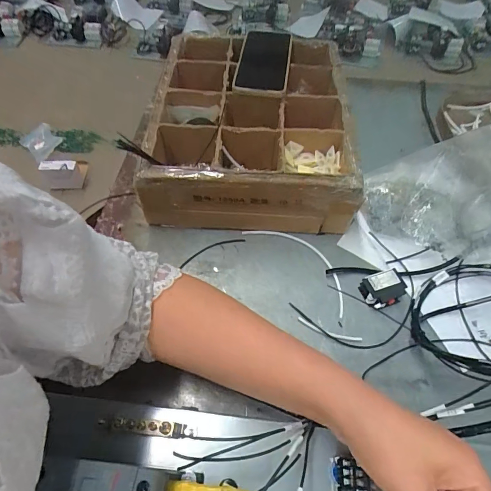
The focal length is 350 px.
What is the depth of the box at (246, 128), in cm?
53.7
